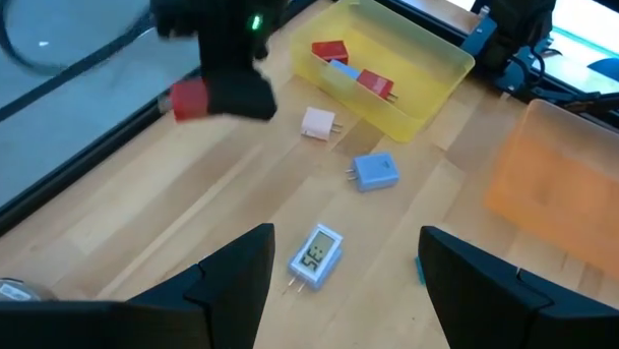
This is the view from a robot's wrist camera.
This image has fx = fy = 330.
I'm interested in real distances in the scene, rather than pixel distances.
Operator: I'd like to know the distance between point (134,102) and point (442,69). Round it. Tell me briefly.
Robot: Point (134,102) and point (442,69) are 147 cm apart.
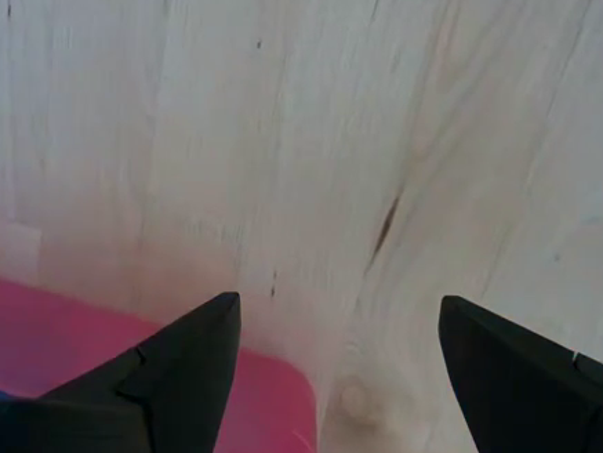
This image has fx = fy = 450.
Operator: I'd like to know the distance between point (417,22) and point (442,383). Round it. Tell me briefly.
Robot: Point (417,22) and point (442,383) are 14 cm apart.
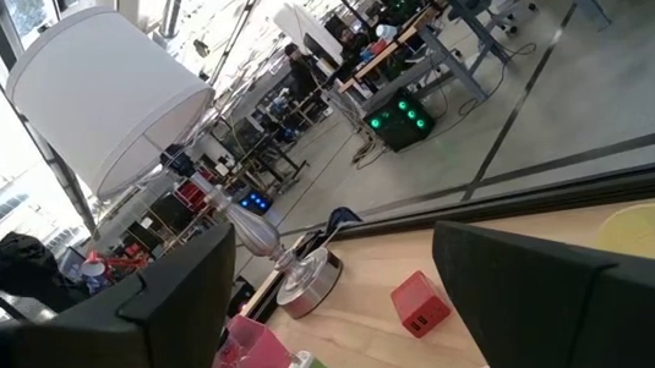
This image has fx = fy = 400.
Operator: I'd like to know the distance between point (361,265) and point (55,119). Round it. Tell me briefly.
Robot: Point (361,265) and point (55,119) are 50 cm apart.
